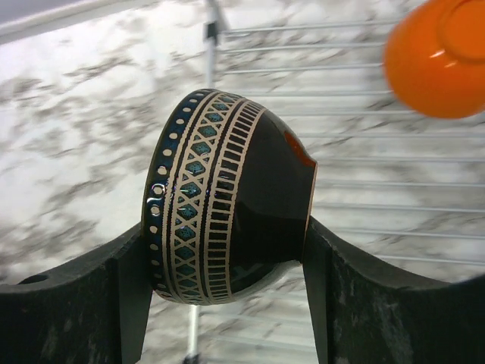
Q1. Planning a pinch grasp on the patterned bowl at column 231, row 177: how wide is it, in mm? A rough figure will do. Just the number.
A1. 68

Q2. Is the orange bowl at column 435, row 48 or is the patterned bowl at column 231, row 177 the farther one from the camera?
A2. orange bowl

